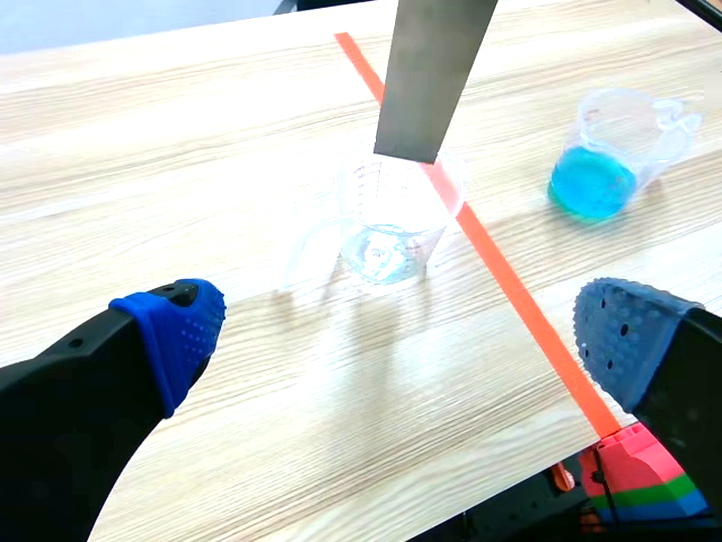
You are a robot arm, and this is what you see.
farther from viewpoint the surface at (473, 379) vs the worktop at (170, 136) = The worktop at (170, 136)
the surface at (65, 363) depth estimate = 70 mm
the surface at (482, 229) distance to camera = 417 mm
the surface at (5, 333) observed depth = 335 mm
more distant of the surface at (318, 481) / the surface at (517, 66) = The surface at (517, 66)
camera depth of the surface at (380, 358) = 346 mm
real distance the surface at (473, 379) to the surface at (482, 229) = 148 mm
